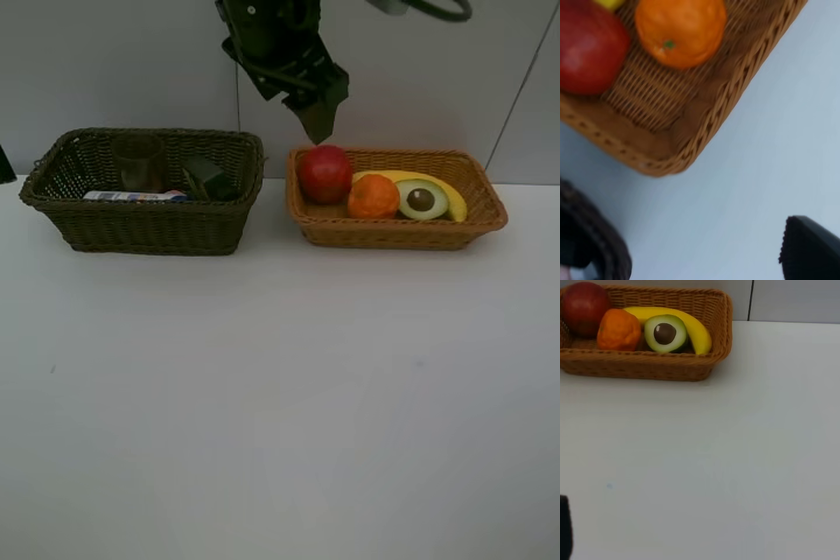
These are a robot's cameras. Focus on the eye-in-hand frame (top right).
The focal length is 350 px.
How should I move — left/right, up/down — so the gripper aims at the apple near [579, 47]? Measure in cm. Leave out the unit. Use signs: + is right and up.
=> -6.2, +3.8
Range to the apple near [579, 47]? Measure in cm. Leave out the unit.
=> 26.2
